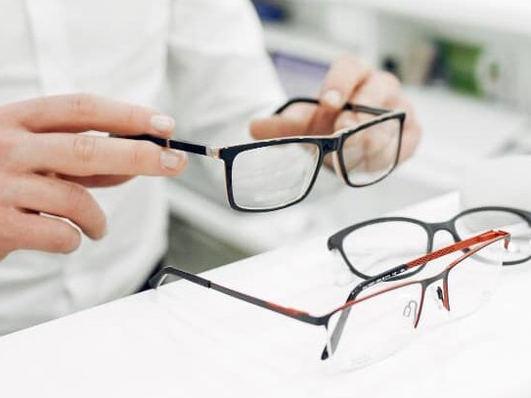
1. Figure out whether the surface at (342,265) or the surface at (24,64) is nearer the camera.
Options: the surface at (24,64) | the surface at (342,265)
the surface at (342,265)
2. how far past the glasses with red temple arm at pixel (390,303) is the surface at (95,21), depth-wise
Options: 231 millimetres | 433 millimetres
433 millimetres
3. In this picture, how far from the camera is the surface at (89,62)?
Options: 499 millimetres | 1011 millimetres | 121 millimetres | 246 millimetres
1011 millimetres
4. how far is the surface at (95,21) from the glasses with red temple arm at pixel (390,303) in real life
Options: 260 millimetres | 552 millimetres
552 millimetres
